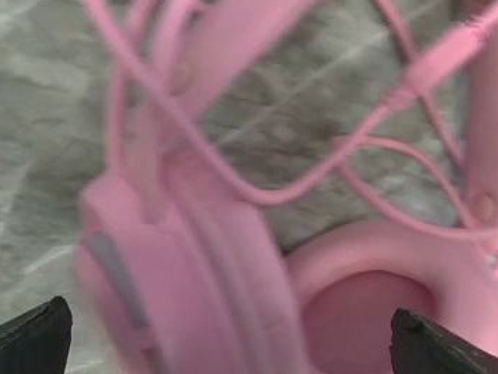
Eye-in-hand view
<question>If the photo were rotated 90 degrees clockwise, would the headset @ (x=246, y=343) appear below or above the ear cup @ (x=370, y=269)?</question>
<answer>above</answer>
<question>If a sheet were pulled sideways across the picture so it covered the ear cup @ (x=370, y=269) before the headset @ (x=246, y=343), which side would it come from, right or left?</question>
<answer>right</answer>
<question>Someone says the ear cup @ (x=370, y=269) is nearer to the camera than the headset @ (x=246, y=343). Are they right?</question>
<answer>no</answer>
